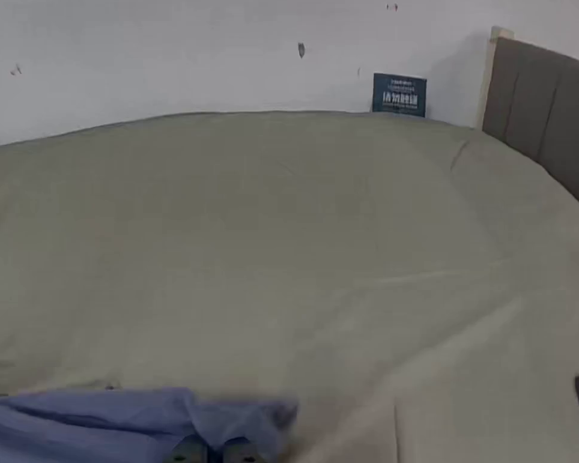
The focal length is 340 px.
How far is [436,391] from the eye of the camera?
266 millimetres

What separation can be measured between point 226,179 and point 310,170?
14.9 centimetres

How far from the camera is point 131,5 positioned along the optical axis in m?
0.826

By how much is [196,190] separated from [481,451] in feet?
1.691

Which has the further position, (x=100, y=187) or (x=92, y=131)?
(x=92, y=131)

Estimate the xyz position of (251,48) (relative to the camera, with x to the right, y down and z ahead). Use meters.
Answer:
(-0.087, -0.549, 0.937)

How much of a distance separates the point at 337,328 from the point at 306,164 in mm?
389

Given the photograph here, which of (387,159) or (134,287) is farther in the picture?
(387,159)

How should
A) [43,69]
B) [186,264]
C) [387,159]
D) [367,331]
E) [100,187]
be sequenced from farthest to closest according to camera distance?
[43,69] > [387,159] > [100,187] > [186,264] > [367,331]

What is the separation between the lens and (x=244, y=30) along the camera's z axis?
90.6 centimetres

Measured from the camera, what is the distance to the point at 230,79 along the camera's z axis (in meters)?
0.984

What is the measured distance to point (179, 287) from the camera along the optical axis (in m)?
0.354

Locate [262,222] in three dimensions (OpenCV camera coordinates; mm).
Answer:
(-37, -12, 464)

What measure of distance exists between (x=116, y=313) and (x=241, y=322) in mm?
135

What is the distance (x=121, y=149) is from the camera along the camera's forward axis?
745mm

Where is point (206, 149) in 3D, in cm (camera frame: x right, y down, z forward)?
(-17.3, -18.1, 71.5)

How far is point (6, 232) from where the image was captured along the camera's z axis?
442 mm

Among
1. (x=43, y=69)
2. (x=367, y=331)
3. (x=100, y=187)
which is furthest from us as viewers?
(x=43, y=69)

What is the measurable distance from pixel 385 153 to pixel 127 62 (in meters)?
0.810

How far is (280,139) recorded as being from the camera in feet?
2.515

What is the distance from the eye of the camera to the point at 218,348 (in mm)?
294

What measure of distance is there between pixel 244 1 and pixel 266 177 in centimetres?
64.0

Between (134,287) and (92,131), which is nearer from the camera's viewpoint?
(134,287)
